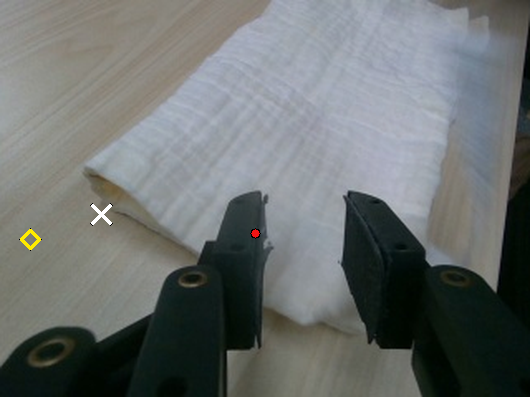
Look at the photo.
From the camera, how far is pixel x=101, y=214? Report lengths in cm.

15.3 centimetres

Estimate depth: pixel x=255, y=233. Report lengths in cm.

8.3 centimetres

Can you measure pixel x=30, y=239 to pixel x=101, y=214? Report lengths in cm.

2.7 centimetres

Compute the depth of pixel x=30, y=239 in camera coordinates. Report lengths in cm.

14.3 centimetres

